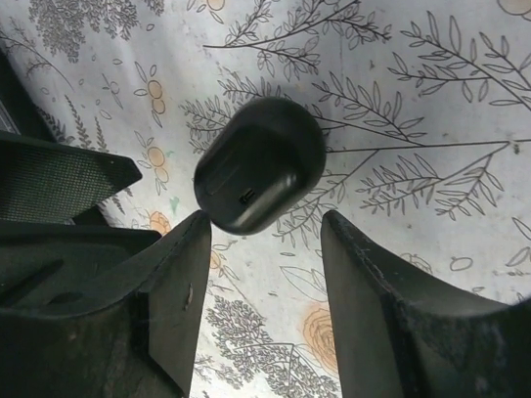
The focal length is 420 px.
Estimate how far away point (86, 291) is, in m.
0.08
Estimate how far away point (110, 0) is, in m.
0.20
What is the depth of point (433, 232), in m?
0.14
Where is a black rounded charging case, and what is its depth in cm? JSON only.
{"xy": [259, 168], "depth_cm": 14.9}
